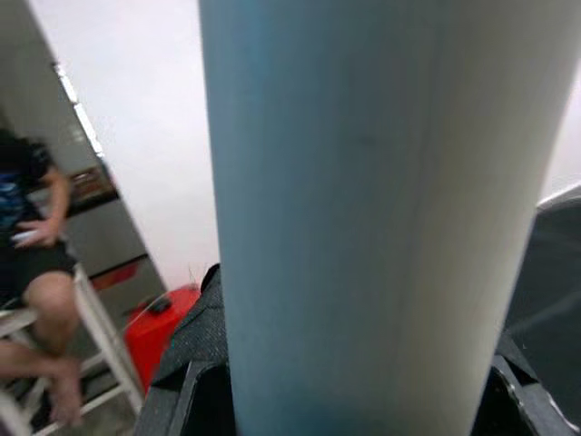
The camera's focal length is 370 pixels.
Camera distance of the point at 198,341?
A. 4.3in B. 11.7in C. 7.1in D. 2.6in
D
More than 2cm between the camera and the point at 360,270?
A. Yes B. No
A
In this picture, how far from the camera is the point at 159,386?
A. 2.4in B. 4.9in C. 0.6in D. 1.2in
A
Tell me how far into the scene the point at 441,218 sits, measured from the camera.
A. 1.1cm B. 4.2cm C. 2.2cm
B
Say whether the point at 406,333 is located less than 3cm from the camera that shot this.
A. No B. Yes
A
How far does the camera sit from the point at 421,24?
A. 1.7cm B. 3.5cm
B
